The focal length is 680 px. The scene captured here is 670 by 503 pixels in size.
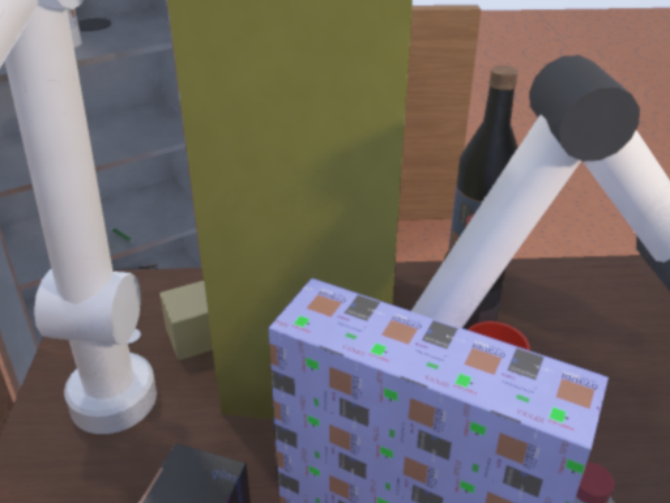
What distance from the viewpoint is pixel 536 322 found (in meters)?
0.863

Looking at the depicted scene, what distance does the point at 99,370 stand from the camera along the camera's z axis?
689 mm

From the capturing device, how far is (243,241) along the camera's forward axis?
0.600 metres

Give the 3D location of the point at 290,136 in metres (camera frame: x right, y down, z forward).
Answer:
(-0.035, -0.091, 0.533)

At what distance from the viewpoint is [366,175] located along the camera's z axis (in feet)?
1.792

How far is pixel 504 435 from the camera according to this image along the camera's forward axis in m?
0.404

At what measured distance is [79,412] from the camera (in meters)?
0.704

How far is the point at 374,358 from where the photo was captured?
43.1cm

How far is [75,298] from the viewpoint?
24.99 inches

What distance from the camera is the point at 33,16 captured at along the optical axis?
1.634 ft

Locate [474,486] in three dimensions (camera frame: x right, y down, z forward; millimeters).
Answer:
(89, 148, 441)

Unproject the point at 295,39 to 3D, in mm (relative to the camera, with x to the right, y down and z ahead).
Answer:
(-28, -154, 485)
